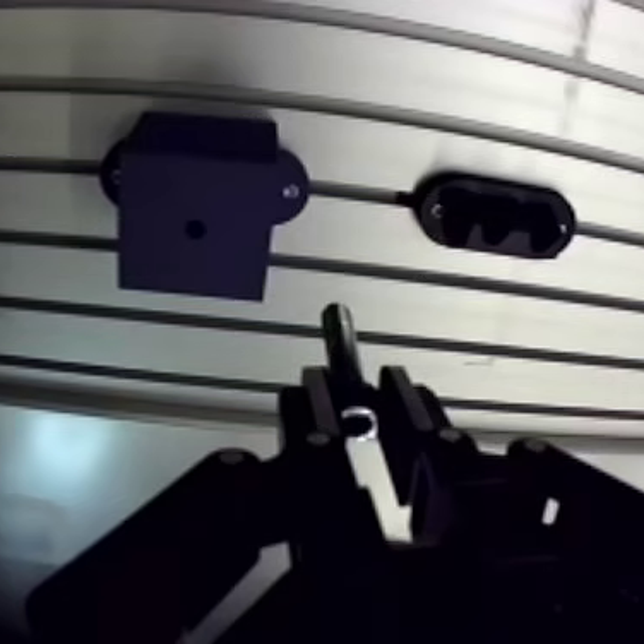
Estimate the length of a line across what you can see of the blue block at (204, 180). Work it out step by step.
True span ≈ 9.6 cm
Edge pixels: (196, 295), (210, 115)
Apparent span = √((210 - 196)² + (295 - 115)²) = 181 px
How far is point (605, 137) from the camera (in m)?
0.339
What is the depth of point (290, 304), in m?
0.417
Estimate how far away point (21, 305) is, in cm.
43.0
